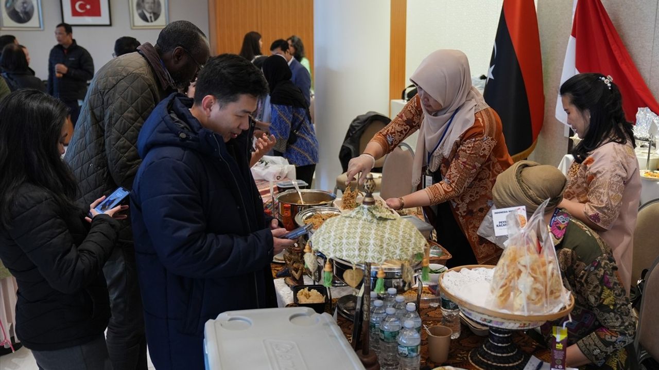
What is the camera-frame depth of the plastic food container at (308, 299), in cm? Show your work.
Edges: (293, 299), (329, 299)
Physical span parallel to the image plane ≈ 11.4 cm
Span in pixels = 329 - 293 = 36 px
Focal length ≈ 570 px
Distance = focal length · physical span / span in pixels = 570 · 11.4 / 36 = 180.5 cm
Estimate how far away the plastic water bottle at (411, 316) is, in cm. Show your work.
Edges: (414, 303), (414, 329)
Physical span parallel to the image plane ≈ 6.5 cm
Span in pixels = 329 - 303 = 26 px
Distance = focal length · physical span / span in pixels = 570 · 6.5 / 26 = 142.5 cm
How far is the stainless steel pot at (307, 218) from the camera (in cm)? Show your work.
Edges: (303, 239), (339, 209)
Physical span parallel to the image plane ≈ 17.3 cm
Span in pixels = √((339 - 303)² + (239 - 209)²) = 47 px
Distance = focal length · physical span / span in pixels = 570 · 17.3 / 47 = 209.8 cm
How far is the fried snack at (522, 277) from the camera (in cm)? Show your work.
Edges: (531, 229), (530, 315)
Physical span parallel to the image plane ≈ 20.7 cm
Span in pixels = √((531 - 530)² + (315 - 229)²) = 86 px
Distance = focal length · physical span / span in pixels = 570 · 20.7 / 86 = 137.2 cm
